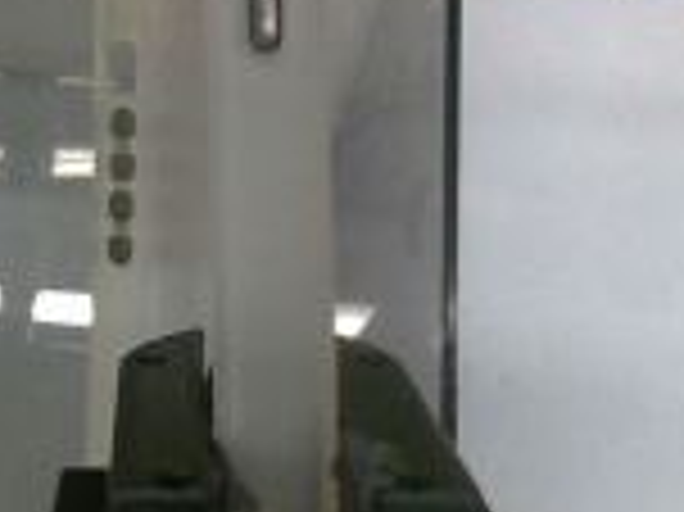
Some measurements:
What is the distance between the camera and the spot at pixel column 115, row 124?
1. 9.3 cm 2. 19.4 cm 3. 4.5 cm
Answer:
2
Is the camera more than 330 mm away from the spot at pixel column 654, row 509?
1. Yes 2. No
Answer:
2
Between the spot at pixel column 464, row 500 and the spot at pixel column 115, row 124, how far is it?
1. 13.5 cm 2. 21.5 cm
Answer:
1
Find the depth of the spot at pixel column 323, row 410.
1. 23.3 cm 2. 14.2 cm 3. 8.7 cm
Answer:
3
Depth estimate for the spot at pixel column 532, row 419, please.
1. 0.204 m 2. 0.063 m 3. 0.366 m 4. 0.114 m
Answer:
1
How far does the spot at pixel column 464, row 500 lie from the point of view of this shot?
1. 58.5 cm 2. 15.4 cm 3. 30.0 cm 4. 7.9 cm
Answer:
4
